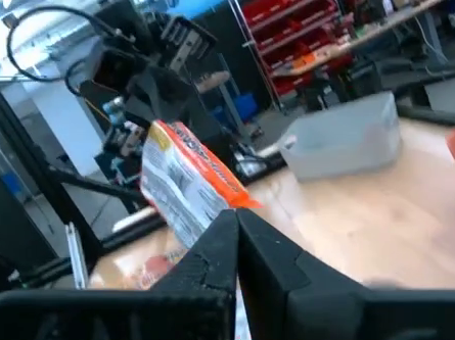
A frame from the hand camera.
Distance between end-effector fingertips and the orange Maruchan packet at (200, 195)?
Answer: 17.1 centimetres
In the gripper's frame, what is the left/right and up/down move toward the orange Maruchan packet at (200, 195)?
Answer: left 1.1 centimetres, down 6.5 centimetres
